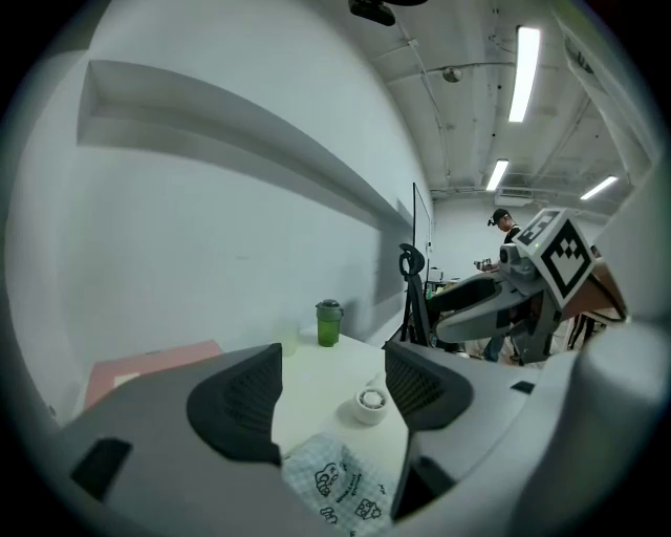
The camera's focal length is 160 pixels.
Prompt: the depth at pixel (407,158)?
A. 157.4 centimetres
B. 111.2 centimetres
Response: A

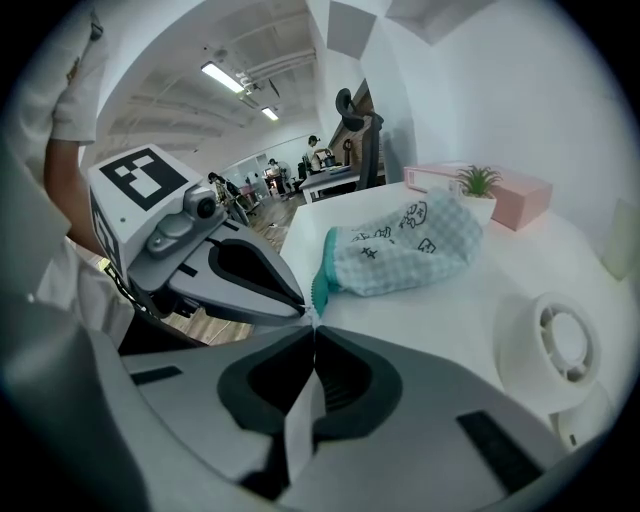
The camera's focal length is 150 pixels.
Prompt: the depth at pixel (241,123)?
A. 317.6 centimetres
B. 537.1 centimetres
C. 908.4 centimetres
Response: A

